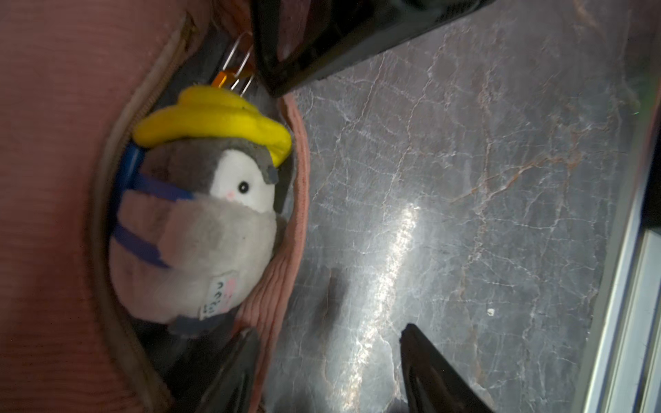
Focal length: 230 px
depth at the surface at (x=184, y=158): 0.074 meters
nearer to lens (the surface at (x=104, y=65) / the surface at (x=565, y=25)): the surface at (x=104, y=65)
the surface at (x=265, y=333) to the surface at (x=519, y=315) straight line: 0.162 meters
